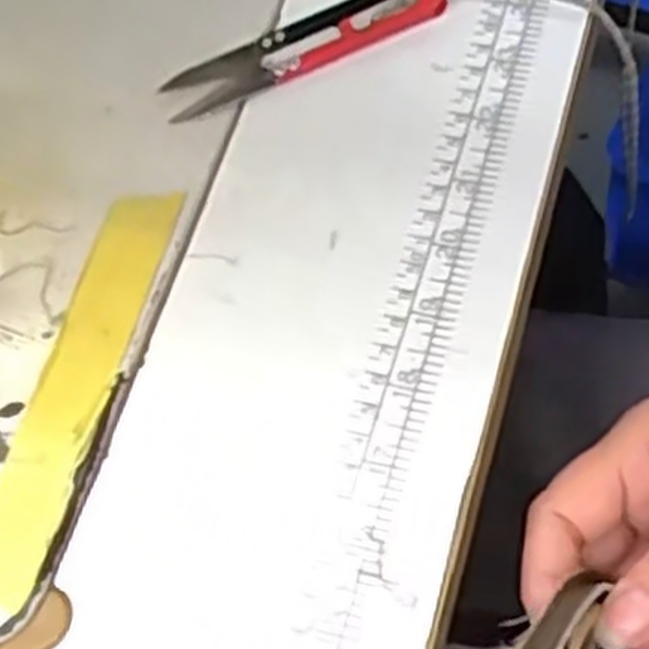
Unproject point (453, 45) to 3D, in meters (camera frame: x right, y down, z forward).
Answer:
(0.045, -0.097, 0.369)

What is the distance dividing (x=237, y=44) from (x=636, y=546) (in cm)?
22.5

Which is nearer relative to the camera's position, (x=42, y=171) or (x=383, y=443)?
(x=383, y=443)

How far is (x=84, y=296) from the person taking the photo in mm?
347

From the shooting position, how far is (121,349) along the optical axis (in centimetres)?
34.0

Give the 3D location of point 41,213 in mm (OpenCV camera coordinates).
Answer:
(-96, -37, 363)

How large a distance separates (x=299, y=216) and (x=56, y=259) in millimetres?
83

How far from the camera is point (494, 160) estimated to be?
0.350 metres

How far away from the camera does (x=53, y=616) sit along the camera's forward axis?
0.998 ft

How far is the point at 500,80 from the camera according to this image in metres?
0.362

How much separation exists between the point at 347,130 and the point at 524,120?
61mm

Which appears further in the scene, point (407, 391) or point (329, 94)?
point (329, 94)

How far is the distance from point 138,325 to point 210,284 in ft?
0.086

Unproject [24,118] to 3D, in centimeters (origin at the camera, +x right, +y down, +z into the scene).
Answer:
(-10.7, -7.3, 38.4)

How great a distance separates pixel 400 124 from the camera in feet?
1.173

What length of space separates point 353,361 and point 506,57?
0.408 ft

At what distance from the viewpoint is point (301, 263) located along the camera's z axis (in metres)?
0.340

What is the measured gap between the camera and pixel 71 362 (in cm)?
33.8

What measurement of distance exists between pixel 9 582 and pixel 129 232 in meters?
0.119

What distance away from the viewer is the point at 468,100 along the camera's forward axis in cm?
36.1
